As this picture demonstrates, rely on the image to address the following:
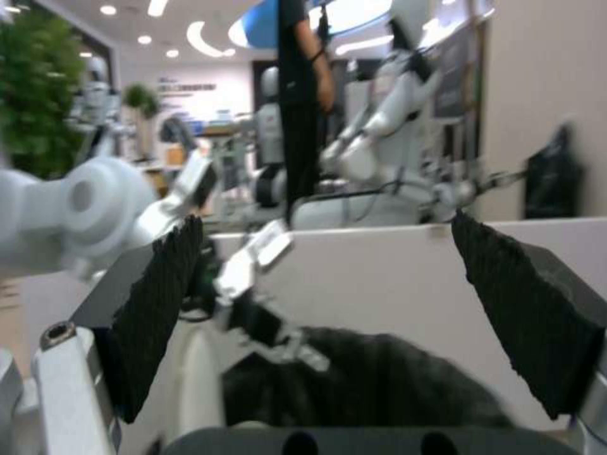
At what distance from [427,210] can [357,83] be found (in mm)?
1928

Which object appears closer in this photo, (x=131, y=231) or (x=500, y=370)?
(x=131, y=231)

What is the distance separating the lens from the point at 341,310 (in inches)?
27.17

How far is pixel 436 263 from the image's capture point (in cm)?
68.9

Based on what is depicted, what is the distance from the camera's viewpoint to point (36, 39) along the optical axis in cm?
318.0

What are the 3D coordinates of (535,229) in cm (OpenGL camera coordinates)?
(52.1, -0.3, -69.4)

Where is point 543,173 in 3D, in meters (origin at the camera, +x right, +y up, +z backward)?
(1.055, 0.179, -1.356)

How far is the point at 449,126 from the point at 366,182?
1620 millimetres

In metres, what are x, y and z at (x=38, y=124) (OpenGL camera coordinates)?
(-2.641, 0.766, -3.025)

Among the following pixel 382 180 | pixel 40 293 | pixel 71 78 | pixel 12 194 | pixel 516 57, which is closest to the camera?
pixel 12 194

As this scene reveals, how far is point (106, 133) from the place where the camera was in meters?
3.58

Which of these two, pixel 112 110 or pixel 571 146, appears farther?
pixel 112 110

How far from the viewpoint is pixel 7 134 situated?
9.498 feet

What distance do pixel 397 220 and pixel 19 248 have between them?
1108 mm

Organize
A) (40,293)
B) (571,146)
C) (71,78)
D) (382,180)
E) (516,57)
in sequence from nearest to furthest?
(40,293), (382,180), (571,146), (516,57), (71,78)

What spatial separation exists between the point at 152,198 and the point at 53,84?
3980 mm

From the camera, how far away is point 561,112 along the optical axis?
1.32 metres

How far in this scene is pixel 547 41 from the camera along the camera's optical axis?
1.38 m

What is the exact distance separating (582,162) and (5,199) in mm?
1711

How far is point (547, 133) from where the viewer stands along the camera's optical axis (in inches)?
55.02

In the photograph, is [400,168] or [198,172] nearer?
[198,172]

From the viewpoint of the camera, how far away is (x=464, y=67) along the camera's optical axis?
2363 millimetres

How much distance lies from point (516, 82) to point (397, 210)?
3.190ft
